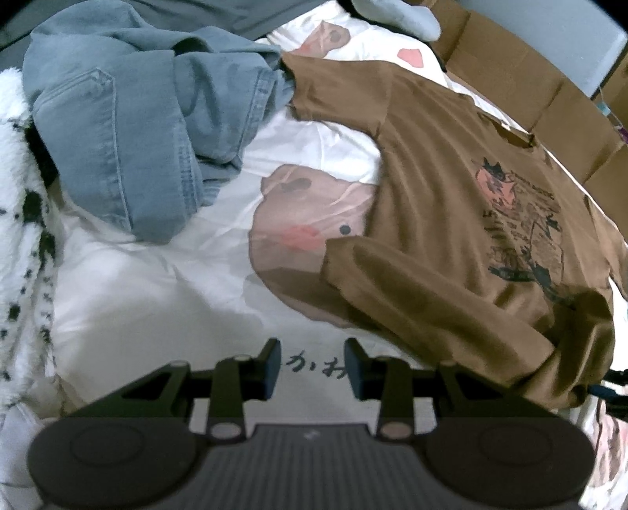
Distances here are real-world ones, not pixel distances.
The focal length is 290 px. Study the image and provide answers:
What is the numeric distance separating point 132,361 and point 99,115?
0.202m

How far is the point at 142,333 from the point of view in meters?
0.205

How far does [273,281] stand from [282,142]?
0.592 ft

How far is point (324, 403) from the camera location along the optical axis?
218 millimetres

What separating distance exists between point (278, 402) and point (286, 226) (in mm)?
161

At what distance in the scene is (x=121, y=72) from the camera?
0.155m

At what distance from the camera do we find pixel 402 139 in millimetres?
350

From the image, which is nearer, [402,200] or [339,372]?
[339,372]

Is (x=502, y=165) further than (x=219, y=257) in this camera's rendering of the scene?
Yes

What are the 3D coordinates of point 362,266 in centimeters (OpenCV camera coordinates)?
(3.6, -0.7, 20.9)

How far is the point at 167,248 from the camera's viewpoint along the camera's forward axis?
23.7 centimetres

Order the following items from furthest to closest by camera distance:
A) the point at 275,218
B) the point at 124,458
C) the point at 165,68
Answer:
the point at 275,218 > the point at 165,68 > the point at 124,458

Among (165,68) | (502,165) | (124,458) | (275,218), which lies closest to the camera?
(124,458)

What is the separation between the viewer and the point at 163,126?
178mm

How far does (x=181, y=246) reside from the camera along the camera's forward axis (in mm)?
244

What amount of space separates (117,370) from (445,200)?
385 mm

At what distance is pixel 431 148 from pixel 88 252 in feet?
1.424

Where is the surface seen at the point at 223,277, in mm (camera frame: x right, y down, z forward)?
(-77, 1, 239)

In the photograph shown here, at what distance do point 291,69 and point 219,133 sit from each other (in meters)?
0.217

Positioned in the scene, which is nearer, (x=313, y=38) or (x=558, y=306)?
(x=558, y=306)

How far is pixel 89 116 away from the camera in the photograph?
15.5cm

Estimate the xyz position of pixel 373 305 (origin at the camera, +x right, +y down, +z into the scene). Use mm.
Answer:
(46, 22, 215)

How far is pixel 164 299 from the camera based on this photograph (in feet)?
0.720
